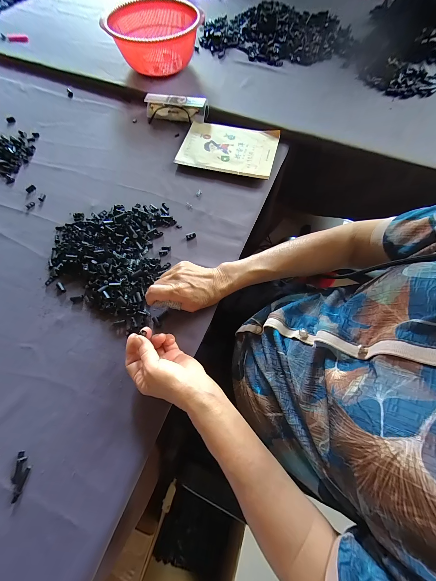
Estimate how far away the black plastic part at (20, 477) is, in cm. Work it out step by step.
Opposite edges: (25, 452), (10, 503)
Physical size ≈ 6.5 cm
Size in the image = √((25 - 10)² + (503 - 452)²) = 53 px
Focal length ≈ 210 px
Distance from the camera = focal length · physical size / size in the image = 210 · 6.5 / 53 = 25.8 cm
